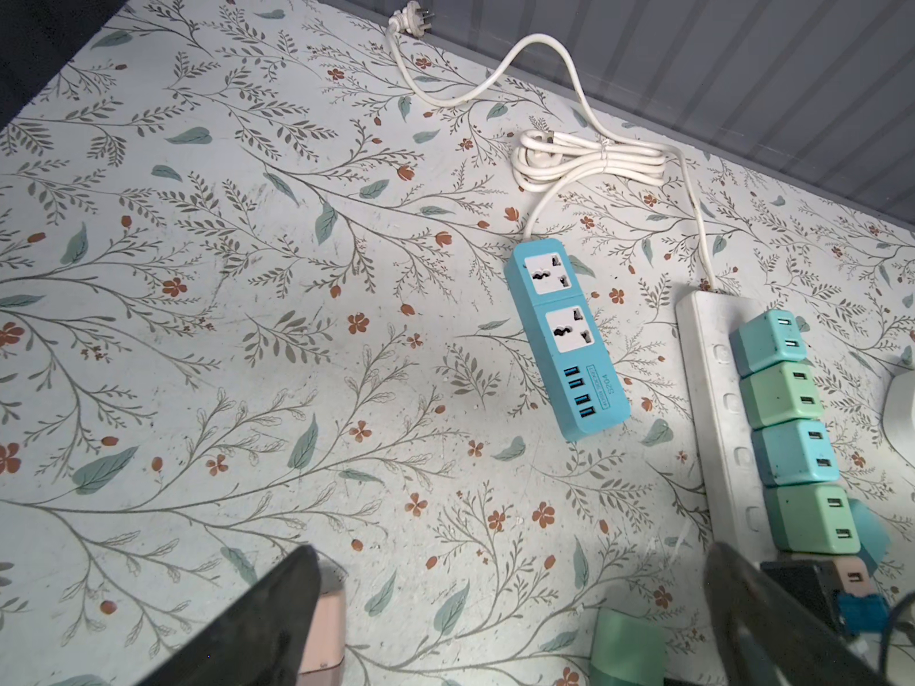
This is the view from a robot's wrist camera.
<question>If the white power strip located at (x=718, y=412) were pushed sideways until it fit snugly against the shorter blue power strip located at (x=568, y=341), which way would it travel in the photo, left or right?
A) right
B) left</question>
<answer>B)</answer>
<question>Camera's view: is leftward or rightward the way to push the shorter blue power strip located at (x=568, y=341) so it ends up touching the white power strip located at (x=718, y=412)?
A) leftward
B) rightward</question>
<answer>B)</answer>
